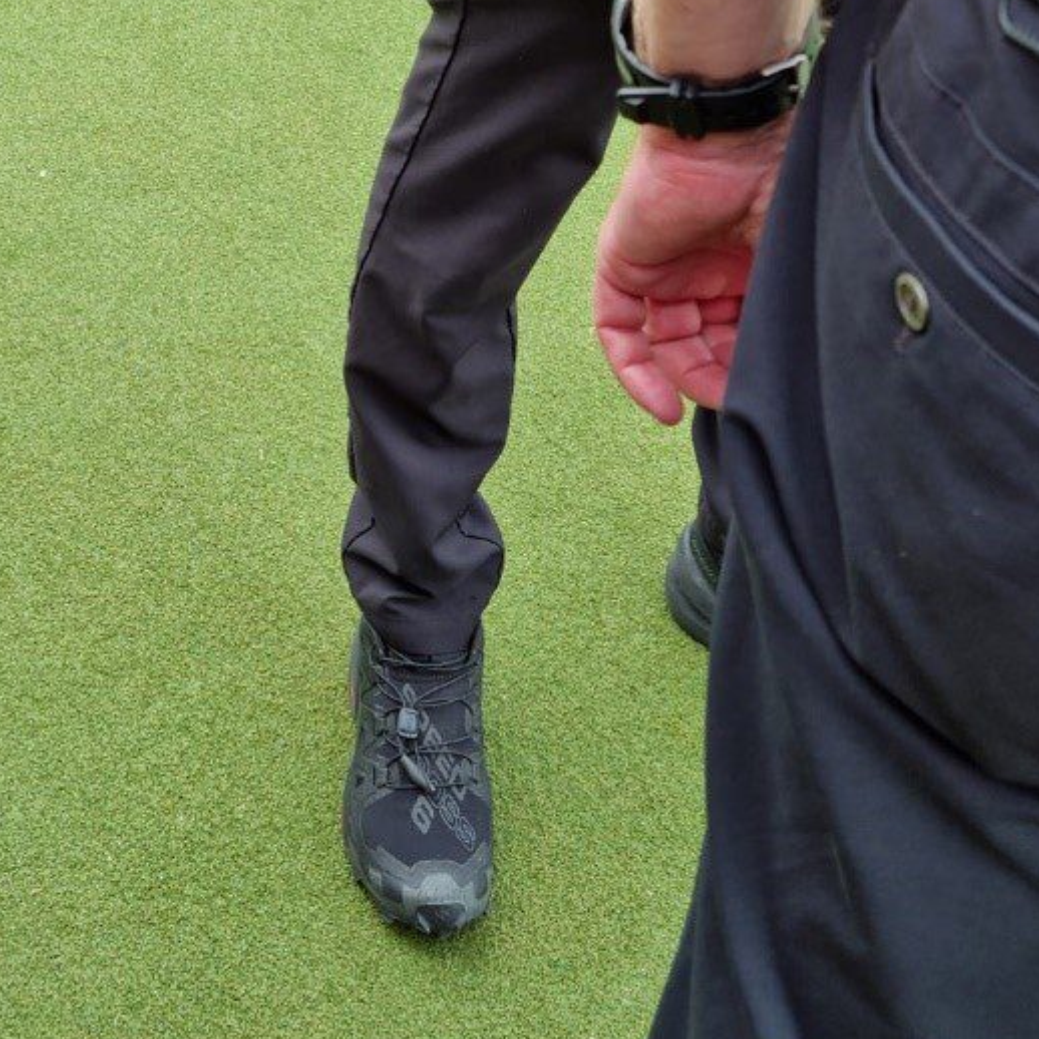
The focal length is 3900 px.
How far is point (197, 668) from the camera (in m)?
2.171
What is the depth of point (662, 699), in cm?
217.4
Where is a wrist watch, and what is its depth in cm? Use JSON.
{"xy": [703, 95], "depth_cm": 149.9}
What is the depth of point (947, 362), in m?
1.273
